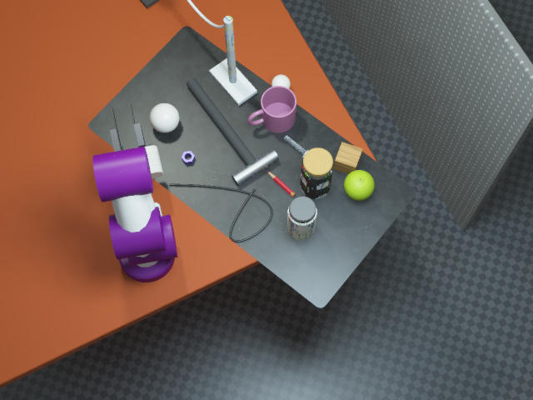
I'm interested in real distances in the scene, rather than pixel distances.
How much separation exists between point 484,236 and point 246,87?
948mm

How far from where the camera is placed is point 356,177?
1.926 m

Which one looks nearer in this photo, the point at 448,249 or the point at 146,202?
the point at 146,202

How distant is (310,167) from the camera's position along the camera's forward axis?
1851mm

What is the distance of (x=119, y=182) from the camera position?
5.436ft

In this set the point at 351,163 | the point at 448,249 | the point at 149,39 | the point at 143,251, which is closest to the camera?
the point at 143,251

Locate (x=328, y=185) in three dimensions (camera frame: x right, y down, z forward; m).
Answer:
(0.134, -0.031, 1.926)

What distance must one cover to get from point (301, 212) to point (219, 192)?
0.234 metres

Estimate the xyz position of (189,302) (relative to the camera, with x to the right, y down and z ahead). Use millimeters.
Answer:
(-219, 292, 2541)

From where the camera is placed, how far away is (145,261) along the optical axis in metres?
1.832

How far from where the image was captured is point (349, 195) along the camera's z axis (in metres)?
1.941

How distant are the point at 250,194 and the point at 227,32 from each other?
35.9 cm

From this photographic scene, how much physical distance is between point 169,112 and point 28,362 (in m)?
0.610

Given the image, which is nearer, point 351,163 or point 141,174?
point 141,174

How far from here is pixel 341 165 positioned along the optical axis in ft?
6.448

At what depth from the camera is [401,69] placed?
98.51 inches

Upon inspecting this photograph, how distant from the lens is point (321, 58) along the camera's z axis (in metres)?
2.825

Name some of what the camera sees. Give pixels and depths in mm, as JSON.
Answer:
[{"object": "ball", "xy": [164, 117], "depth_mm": 1977}, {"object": "block", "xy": [347, 158], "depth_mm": 1956}]
